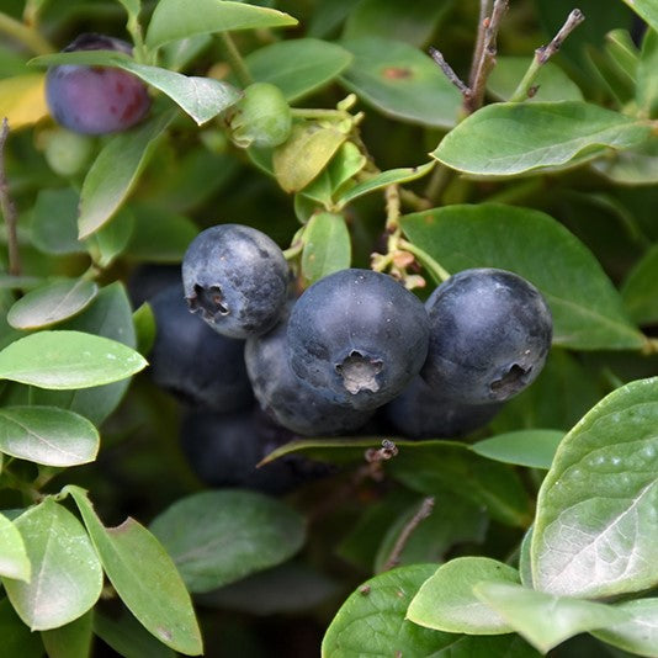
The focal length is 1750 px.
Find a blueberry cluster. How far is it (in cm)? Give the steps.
Pixel: (332, 354)
Edges: (150, 357), (550, 343)
Size in pixels = sqrt((550 - 150)**2 + (357 - 343)**2) = 400 px
Real size ~ 4.4 cm
Distance from the camera = focal length * real size / size in pixels = 1750 * 4.4 / 400 = 19.3 cm
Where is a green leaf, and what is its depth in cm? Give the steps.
Pixel: (535, 263)
Edges: (414, 213), (643, 339)
Size in pixels = sqrt((643 - 414)**2 + (339 - 213)**2) = 261 px
Real size ~ 3.2 cm
Distance from the camera = focal length * real size / size in pixels = 1750 * 3.2 / 261 = 21.5 cm
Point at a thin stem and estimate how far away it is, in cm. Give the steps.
Pixel: (545, 57)
Edges: (513, 101), (579, 10)
Size in pixels = sqrt((579 - 513)**2 + (101 - 10)**2) = 112 px
Real size ~ 1.2 cm
Distance from the camera = focal length * real size / size in pixels = 1750 * 1.2 / 112 = 18.8 cm
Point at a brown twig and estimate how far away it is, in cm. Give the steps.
Pixel: (408, 532)
Edges: (383, 571), (433, 495)
Size in pixels = sqrt((433 - 383)**2 + (571 - 495)**2) = 91 px
Real size ~ 1.0 cm
Distance from the camera = focal length * real size / size in pixels = 1750 * 1.0 / 91 = 19.2 cm
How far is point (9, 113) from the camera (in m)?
0.220
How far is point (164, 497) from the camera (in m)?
0.272
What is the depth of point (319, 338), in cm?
18.5
